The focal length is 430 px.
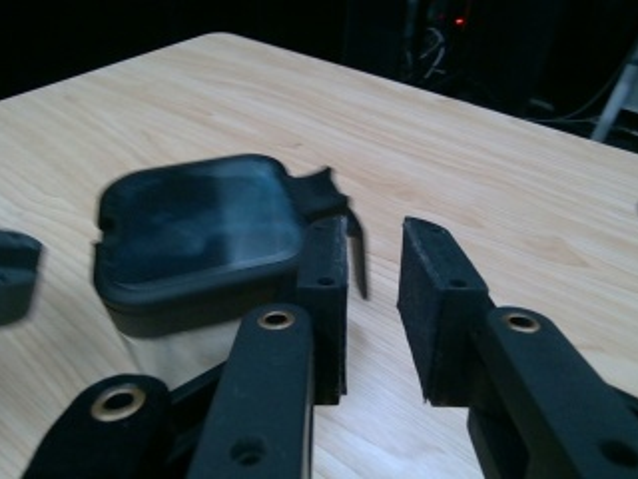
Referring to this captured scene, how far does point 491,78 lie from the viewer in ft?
4.880

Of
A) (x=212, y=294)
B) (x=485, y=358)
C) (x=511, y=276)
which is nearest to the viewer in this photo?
(x=485, y=358)

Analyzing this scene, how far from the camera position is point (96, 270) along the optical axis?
0.139 m

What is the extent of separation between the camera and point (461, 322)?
0.251 feet

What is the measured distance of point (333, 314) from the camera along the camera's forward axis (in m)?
0.076

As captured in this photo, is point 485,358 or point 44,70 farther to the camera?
point 44,70

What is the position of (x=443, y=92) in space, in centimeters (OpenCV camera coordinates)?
(48.4, -56.8, 165.6)

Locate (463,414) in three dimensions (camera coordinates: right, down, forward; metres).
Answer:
(0.064, 0.078, 0.189)

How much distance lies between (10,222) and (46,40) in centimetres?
73.3

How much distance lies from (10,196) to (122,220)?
211 millimetres

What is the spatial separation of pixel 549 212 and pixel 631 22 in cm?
146.9

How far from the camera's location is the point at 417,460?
6.89 inches

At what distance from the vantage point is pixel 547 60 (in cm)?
126.2

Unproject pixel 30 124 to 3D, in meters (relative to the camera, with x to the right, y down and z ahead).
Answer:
(-0.245, -0.098, 0.379)

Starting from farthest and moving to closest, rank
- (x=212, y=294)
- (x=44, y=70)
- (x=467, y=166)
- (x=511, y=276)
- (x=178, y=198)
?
(x=44, y=70) → (x=467, y=166) → (x=511, y=276) → (x=178, y=198) → (x=212, y=294)

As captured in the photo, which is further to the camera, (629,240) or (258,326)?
(629,240)

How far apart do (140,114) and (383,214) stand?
247 millimetres

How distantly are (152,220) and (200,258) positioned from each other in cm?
2.7

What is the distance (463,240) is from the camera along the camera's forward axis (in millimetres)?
275

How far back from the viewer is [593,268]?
0.257 m

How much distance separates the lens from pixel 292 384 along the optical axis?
5.7 centimetres

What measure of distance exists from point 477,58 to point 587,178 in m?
1.401

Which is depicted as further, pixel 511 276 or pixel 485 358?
pixel 511 276
